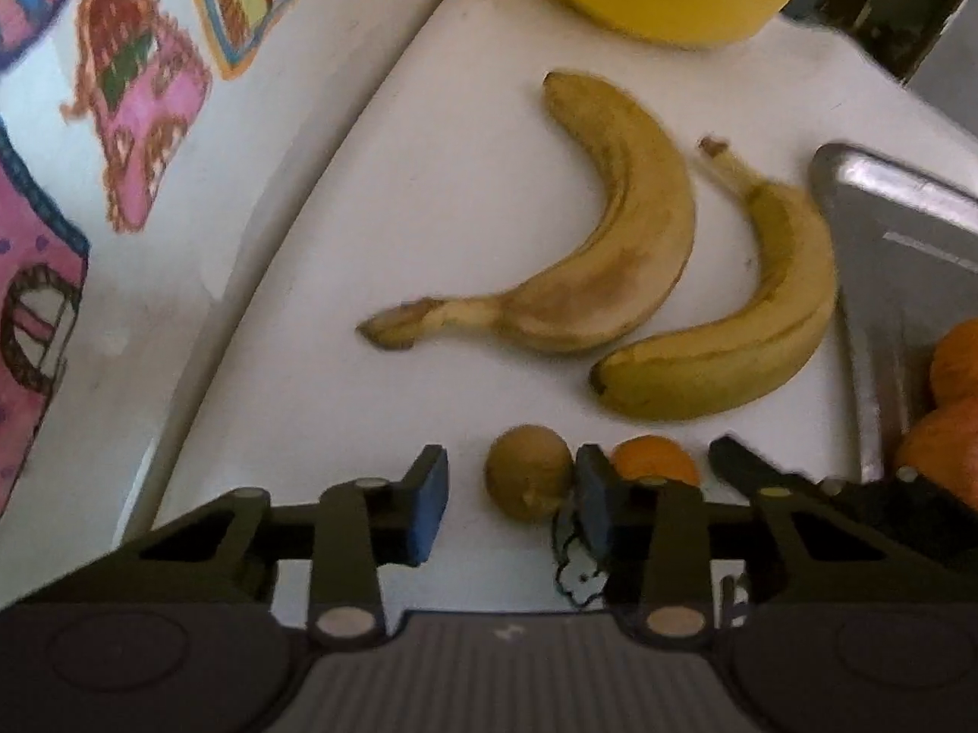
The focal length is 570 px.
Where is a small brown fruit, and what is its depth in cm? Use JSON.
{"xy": [529, 465], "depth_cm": 16.1}
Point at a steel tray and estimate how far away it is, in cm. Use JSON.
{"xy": [925, 257], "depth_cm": 26.6}
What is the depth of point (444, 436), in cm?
18.2
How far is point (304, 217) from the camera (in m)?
0.21
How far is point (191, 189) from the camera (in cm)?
13.0
